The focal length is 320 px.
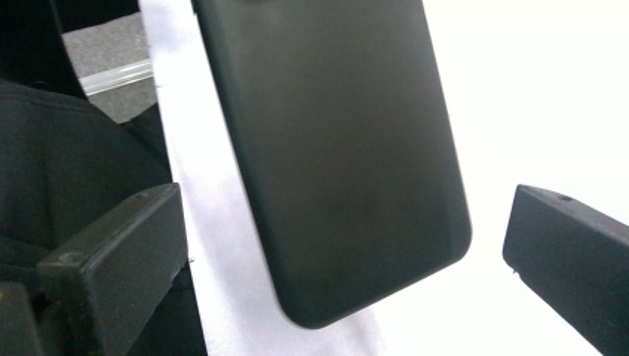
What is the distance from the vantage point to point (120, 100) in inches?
44.67

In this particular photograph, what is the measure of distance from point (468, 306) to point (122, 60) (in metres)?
1.415

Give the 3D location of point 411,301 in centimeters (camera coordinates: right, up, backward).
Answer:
(5.5, -7.0, -18.0)

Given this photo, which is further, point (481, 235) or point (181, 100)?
point (181, 100)

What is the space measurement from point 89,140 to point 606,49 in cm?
42.1

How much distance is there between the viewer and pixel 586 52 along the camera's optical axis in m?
0.272

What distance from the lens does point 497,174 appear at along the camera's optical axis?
0.217 meters

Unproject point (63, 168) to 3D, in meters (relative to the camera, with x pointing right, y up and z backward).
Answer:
(-0.159, 0.006, -0.203)

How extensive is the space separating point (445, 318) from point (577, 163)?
0.481ft

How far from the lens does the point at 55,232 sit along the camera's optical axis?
0.578ft

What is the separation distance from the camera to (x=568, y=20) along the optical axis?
0.958ft

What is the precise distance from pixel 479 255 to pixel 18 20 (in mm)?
428

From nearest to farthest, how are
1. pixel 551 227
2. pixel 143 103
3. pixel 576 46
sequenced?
pixel 551 227 < pixel 576 46 < pixel 143 103

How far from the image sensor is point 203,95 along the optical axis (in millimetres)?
257

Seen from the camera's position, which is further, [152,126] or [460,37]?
[152,126]

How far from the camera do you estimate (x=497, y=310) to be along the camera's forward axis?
0.177 meters

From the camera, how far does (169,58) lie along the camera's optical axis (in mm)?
277
